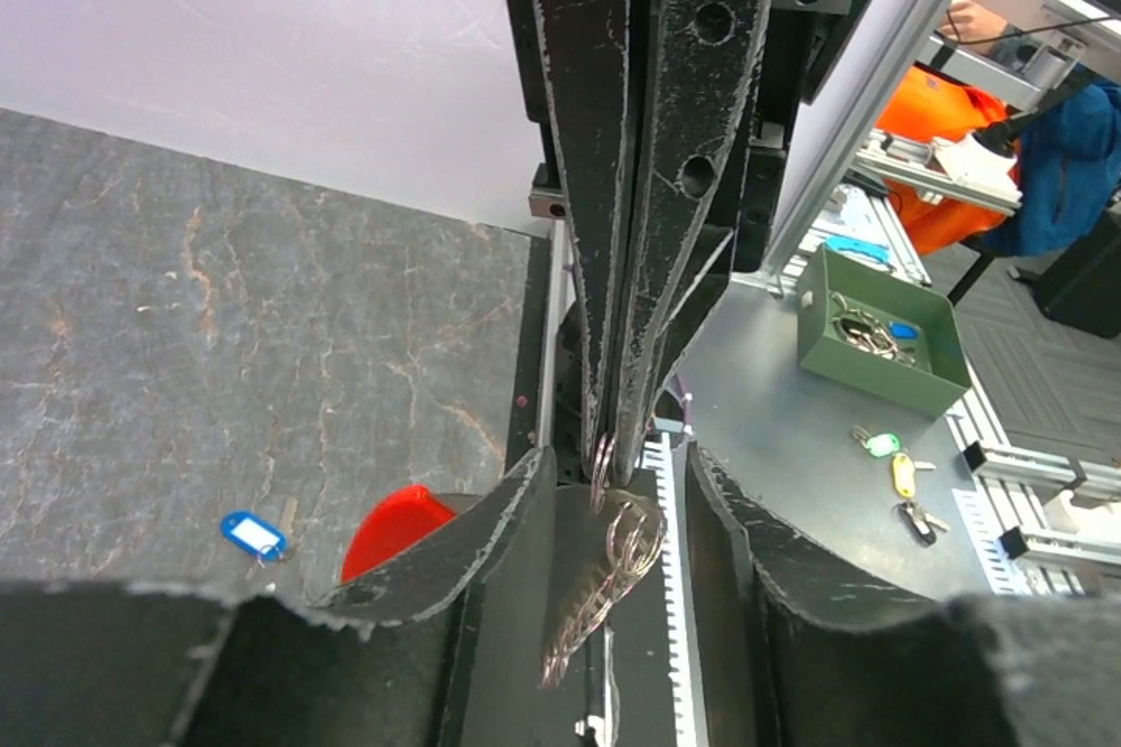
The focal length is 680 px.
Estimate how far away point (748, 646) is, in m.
0.07
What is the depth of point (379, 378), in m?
0.60
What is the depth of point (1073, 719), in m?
0.03
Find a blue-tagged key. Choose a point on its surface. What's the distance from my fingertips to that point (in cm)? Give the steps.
Where the fingertips would meet: pixel (619, 459), depth ≈ 14.9 cm
Blue-tagged key: pixel (246, 529), depth ≈ 47.5 cm
Ahead = object depth - fingertip depth = 47.5 - 14.9 = 32.6 cm
Right of the fingertips ≈ -26.9 cm
Down from the fingertips ≈ 9.2 cm
Straight-line distance = √(ahead² + right² + down²) = √(32.6² + (-26.9)² + 9.2²) = 43.3 cm
